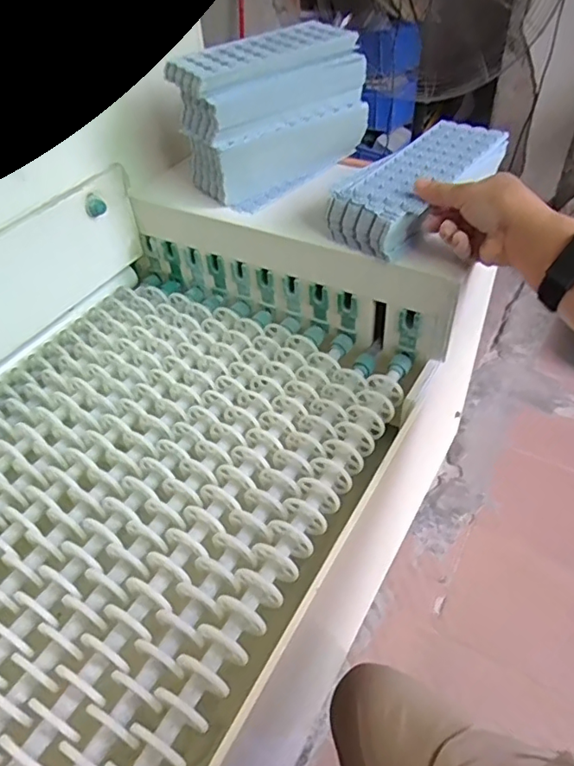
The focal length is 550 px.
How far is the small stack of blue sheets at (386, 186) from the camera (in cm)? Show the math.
Edges: (342, 245), (478, 127)
Actual span ≈ 18.9 cm
Apparent span = √((478 - 342)² + (245 - 127)²) = 180 px
Depth = focal length × actual span / apparent span = 550 × 18.9 / 180 = 57.8 cm
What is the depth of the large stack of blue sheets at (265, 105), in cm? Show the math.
Edges: (182, 128), (366, 78)
Actual span ≈ 21.9 cm
Apparent span = √((366 - 182)² + (128 - 78)²) = 191 px
Depth = focal length × actual span / apparent span = 550 × 21.9 / 191 = 63.1 cm
